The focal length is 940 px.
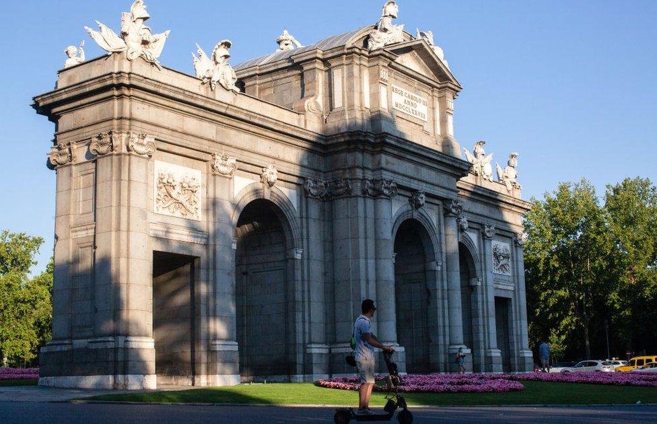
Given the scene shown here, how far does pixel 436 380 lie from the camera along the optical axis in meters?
37.1

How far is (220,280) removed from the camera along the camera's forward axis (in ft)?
131

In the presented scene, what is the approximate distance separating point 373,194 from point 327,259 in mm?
3973

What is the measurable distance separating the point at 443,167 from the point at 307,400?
26.3 m

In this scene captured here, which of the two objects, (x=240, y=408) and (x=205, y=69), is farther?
(x=205, y=69)

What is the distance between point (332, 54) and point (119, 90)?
1368 centimetres

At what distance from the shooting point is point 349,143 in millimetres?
46281

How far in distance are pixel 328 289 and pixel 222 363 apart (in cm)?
873

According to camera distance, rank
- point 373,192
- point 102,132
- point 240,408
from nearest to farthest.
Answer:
1. point 240,408
2. point 102,132
3. point 373,192

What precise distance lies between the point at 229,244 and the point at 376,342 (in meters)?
23.5

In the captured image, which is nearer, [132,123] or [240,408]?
[240,408]

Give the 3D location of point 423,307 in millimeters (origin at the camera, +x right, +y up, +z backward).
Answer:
(5296, -5371, -52438)

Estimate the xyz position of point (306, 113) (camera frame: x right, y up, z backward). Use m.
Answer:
(-1.08, 4.89, -46.41)

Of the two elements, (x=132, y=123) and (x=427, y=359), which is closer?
(x=132, y=123)

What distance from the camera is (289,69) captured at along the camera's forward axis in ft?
160

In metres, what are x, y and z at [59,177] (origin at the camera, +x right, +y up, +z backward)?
(-11.04, 1.42, -38.44)

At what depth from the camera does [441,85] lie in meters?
53.5

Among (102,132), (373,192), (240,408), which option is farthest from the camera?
(373,192)

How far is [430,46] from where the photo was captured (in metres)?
52.1

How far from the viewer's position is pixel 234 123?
41.7 metres

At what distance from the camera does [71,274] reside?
3728cm

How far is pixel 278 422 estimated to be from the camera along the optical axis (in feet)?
63.2

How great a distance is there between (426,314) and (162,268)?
56.4ft
